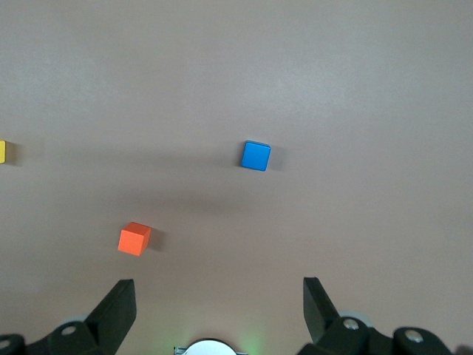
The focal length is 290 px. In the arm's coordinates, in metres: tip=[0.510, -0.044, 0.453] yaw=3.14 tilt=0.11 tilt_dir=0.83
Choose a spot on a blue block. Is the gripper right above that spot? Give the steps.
Blue block: pixel (255, 159)
Spot straight below the gripper: (245, 168)
Gap right in the image ≈ 0.018 m
Gap up in the image ≈ 0.017 m
Image right, in the arm's axes = (cos(yaw), sin(yaw)) = (cos(3.14), sin(3.14)) = (-1.000, 0.002)
Image up, in the arm's axes = (-sin(yaw), cos(yaw)) = (-0.002, -1.000)
Move = gap right · image right + gap up · image up = 0.018 · (-1.000, 0.002) + 0.017 · (-0.002, -1.000) = (-0.018, -0.017) m
Goal = tip + move = (0.510, -0.044) + (-0.018, -0.017) = (0.492, -0.061) m
Length of the move = √((-0.018)² + (-0.017)²) = 0.025 m
Lined up (within 0.02 m)? 0.025 ≥ 0.02, so no
